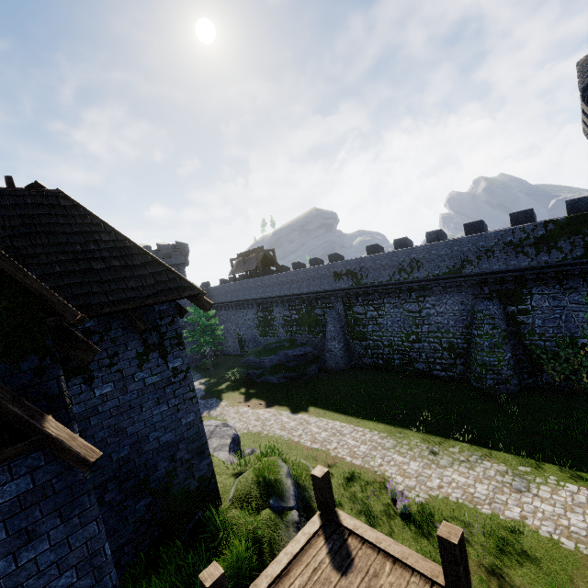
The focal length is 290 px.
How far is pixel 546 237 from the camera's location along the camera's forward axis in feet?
55.3

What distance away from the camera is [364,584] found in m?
5.57

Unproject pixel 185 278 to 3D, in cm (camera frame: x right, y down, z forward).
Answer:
(-279, -39, 753)

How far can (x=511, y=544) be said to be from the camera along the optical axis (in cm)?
948

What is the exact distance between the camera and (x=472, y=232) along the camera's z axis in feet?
75.6

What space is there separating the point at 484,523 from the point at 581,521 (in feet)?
10.0

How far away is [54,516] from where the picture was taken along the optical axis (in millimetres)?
3434

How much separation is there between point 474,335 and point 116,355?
21.2 meters

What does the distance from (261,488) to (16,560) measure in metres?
5.96

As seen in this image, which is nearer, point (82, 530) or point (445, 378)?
point (82, 530)

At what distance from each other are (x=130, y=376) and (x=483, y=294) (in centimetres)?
2140

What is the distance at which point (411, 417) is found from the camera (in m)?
17.8

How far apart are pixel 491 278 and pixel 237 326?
3198cm

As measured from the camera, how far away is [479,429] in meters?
15.4

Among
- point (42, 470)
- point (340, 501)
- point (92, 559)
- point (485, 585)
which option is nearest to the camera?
point (42, 470)

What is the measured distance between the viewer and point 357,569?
19.3 feet

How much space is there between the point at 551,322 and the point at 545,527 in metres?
12.4

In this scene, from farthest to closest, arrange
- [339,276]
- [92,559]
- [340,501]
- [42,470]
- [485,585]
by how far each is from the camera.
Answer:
[339,276], [340,501], [485,585], [92,559], [42,470]

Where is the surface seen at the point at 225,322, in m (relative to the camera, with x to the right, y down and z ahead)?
(-10.43, 4.41, 44.78)

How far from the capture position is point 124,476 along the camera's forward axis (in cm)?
656

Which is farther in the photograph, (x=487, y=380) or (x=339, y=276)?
(x=339, y=276)

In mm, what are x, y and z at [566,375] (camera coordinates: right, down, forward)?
(16490, 4922, 17797)

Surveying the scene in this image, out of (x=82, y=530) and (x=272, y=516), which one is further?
(x=272, y=516)
